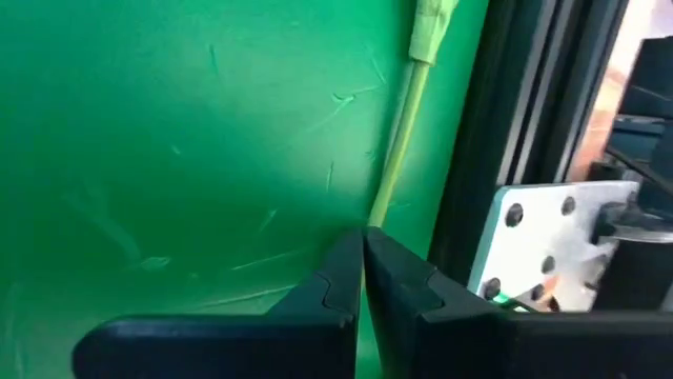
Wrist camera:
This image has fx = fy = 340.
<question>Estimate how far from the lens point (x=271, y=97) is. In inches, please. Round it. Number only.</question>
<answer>3</answer>
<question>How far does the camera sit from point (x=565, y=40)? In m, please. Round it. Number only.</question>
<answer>0.14</answer>
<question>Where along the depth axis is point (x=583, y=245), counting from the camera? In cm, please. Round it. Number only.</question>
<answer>20</answer>
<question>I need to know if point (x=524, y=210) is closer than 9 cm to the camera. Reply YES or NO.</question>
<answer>NO</answer>
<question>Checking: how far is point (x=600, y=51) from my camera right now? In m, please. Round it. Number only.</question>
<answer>0.15</answer>
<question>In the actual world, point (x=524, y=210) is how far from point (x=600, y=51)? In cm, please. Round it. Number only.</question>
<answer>8</answer>
